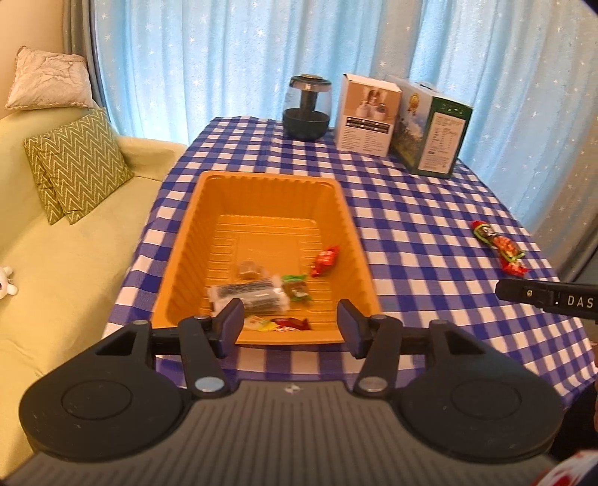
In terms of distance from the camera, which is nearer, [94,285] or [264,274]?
[264,274]

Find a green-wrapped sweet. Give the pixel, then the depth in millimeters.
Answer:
(296, 289), 338 millimeters

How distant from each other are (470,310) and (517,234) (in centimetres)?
34.2

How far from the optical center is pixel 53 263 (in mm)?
708

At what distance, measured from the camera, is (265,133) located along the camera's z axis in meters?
0.72

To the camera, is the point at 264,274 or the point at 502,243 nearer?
the point at 264,274

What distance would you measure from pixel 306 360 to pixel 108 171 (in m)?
1.13

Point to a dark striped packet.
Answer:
(249, 297)

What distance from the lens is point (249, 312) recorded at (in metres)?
0.30

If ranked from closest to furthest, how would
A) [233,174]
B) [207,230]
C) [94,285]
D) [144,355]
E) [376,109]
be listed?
[144,355]
[207,230]
[233,174]
[376,109]
[94,285]

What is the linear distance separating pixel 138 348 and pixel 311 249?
0.35m

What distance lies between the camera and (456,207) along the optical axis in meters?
0.55

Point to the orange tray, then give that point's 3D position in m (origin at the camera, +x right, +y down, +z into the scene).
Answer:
[189,239], at (-0.121, 0.004, 0.317)

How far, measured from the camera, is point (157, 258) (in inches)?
14.15

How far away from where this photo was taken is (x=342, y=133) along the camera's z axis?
0.66m

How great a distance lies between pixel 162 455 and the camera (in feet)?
0.12

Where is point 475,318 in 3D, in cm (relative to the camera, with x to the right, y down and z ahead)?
(27.2, 12.2, 33.4)

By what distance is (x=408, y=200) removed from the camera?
541 millimetres

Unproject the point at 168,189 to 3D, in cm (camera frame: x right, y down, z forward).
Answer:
(-22.7, -8.7, 47.8)

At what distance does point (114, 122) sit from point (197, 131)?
52.2 centimetres
